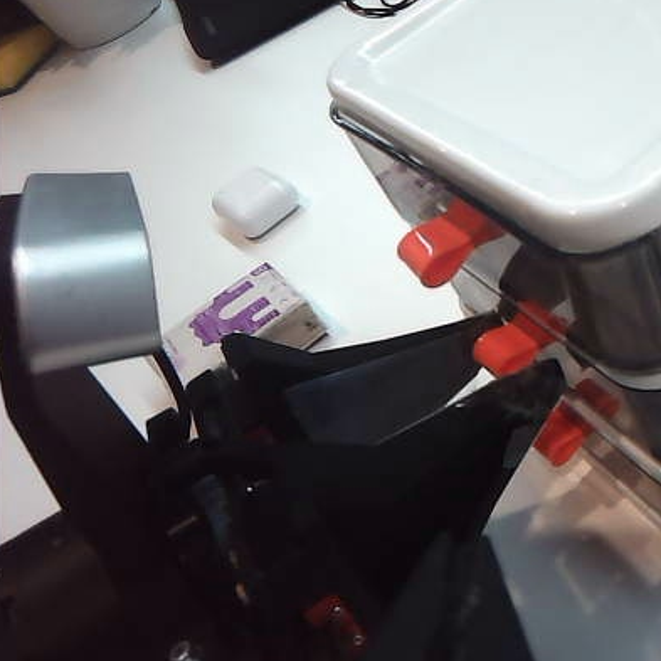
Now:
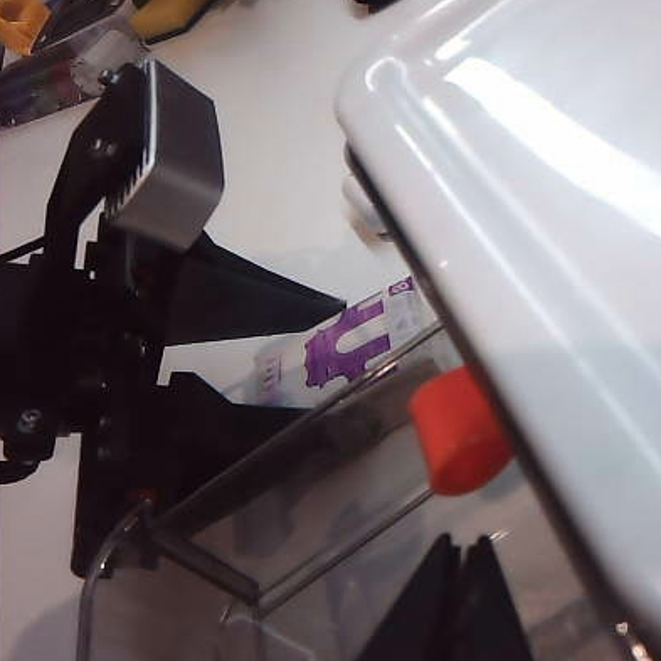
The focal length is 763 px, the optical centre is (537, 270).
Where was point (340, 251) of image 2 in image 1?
[213, 254]
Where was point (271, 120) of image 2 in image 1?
[126, 160]
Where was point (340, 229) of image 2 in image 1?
[211, 238]
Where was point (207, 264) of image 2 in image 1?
hidden
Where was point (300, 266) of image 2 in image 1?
[176, 270]
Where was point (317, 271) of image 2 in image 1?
[193, 272]
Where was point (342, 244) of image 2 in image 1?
[214, 249]
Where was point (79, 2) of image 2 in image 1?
out of view
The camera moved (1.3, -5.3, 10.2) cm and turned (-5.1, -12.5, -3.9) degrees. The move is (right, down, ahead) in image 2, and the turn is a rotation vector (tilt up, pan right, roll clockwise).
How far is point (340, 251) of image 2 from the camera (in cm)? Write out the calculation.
Same point in image 1: (213, 254)
Lens distortion: small
Corrected for the turn = (213, 254) rotated by (5.1, 12.5, 3.9) degrees = (398, 173)
Parallax in y = 173 - 251 = -78 px
Pixels from centre = 173 - 270 = -97 px
Depth = (focal length * move down - pixels from centre * move ahead) / parallax = (763 * (-5.3) - (-97) * 10.2) / (-78) = (-4043.9 - (-989.4)) / (-78) = -3054.5 / (-78) = 39.2 cm
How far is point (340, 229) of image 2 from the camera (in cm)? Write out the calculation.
Same point in image 1: (211, 238)
Lens distortion: small
Corrected for the turn = (211, 238) rotated by (5.1, 12.5, 3.9) degrees = (397, 158)
Parallax in y = 158 - 229 = -71 px
Pixels from centre = 158 - 270 = -112 px
Depth = (focal length * move down - pixels from centre * move ahead) / parallax = (763 * (-5.3) - (-112) * 10.2) / (-71) = (-4043.9 - (-1142.4)) / (-71) = -2901.5 / (-71) = 40.9 cm
